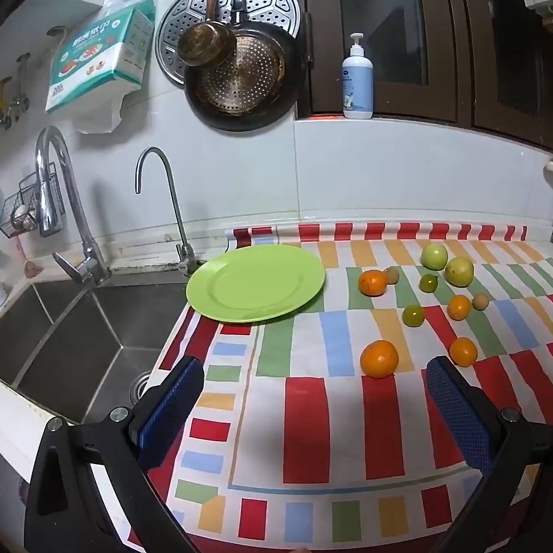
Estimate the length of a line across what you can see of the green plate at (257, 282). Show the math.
True size ≈ 21.7 cm
Edges: (187, 296), (324, 270)
Apparent size = √((324 - 187)² + (296 - 270)²) = 139 px
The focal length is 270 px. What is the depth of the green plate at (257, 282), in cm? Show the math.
Distance = focal length · true size / apparent size = 270 · 21.7 / 139 = 42.2 cm
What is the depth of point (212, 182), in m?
0.50
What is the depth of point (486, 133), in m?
0.46
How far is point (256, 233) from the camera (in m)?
0.54
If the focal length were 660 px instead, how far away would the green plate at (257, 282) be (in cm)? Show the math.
Distance = focal length · true size / apparent size = 660 · 21.7 / 139 = 103.0 cm
